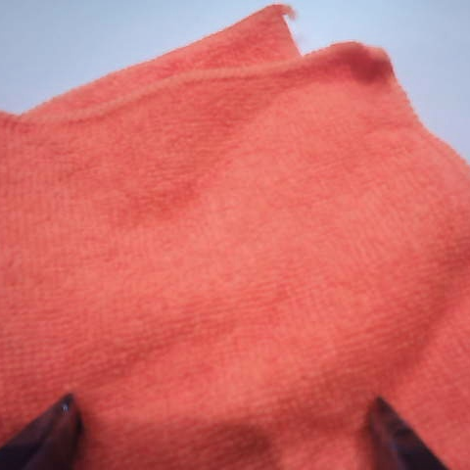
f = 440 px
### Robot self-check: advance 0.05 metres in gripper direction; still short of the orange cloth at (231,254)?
no

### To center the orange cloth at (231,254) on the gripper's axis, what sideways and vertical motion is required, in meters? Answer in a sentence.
In the wrist camera view, aligning the jaws with the orange cloth at (231,254) takes a move of 0.000 metres to the right and 0.019 metres up.

